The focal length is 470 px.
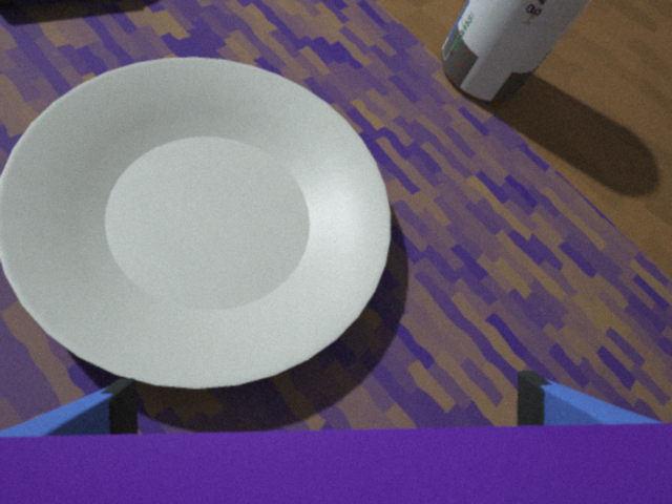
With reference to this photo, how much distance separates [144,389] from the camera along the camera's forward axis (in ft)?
0.676

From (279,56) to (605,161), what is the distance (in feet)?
0.810

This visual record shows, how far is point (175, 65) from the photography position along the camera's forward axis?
0.846ft

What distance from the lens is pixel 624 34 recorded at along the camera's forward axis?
1.391 feet

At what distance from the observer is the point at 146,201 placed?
0.240 meters

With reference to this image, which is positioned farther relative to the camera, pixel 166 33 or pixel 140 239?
pixel 166 33

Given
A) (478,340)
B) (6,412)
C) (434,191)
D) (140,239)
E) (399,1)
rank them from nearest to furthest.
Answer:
(6,412)
(140,239)
(478,340)
(434,191)
(399,1)

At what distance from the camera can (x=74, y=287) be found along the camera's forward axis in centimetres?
20.4

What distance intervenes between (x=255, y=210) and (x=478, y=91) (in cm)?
18.6

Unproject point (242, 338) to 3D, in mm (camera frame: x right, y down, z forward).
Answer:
(-43, 40, 213)

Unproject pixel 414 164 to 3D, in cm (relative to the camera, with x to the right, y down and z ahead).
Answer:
(5.0, -5.6, 29.8)

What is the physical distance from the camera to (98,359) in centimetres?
18.5

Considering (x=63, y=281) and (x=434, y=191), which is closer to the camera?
(x=63, y=281)

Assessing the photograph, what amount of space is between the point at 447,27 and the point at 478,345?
0.255m

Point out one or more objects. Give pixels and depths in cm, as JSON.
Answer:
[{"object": "plate", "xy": [192, 223], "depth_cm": 24.1}]

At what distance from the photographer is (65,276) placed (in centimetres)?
20.4

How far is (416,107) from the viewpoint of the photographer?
1.052ft

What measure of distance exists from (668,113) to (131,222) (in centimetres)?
42.1
